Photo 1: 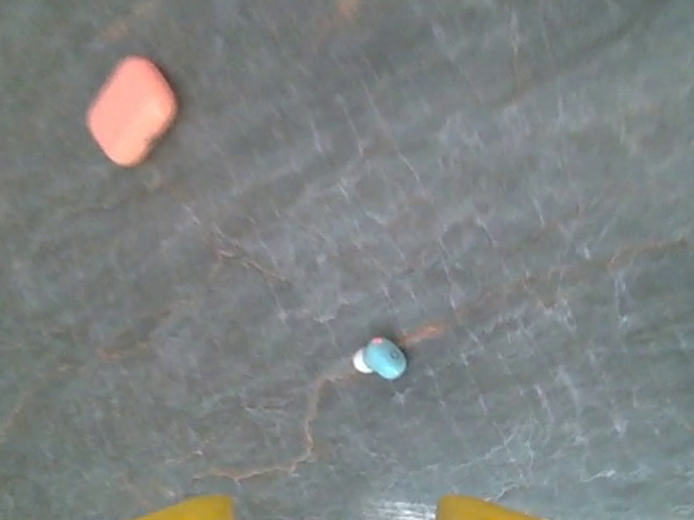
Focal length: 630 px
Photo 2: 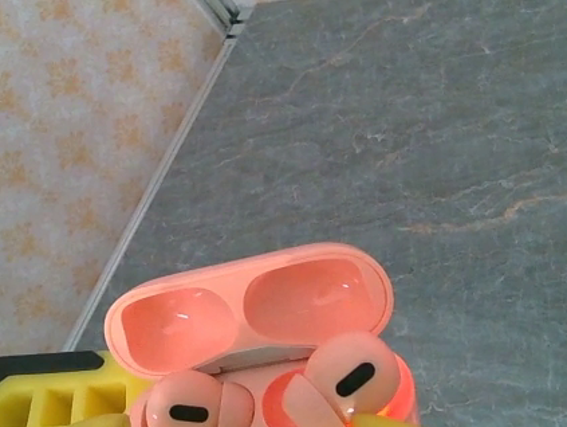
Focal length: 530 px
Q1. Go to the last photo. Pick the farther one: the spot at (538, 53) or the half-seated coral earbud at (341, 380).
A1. I think the spot at (538, 53).

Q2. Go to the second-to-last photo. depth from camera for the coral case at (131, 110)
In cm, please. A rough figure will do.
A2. 36 centimetres, roughly.

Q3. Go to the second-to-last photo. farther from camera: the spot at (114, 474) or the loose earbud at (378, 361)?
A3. The spot at (114, 474) is further.

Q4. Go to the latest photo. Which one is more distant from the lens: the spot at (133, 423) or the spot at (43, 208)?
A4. Probably the spot at (43, 208).

